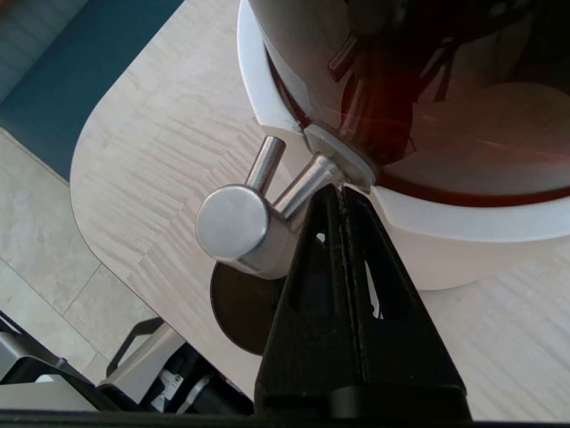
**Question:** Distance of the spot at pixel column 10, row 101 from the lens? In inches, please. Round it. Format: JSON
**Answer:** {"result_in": 38}

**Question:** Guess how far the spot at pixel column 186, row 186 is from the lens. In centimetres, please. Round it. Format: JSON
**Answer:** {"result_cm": 43}

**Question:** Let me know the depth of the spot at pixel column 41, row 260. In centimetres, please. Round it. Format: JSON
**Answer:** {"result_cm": 139}

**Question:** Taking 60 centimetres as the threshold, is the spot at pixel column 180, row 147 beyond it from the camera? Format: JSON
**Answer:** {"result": false}

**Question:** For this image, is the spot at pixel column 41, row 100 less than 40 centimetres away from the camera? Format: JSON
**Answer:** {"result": false}

